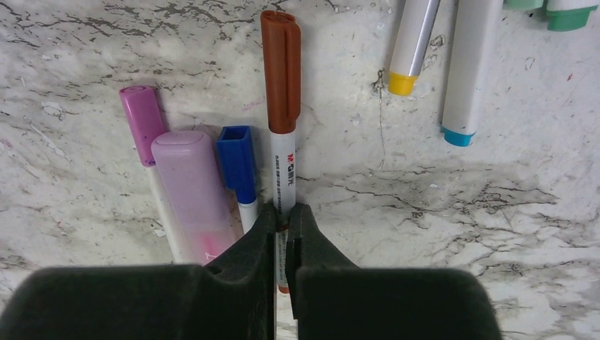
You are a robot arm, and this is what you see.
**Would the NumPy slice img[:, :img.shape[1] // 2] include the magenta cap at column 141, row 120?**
yes

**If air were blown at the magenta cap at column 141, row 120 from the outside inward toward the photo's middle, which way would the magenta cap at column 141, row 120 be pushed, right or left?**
right

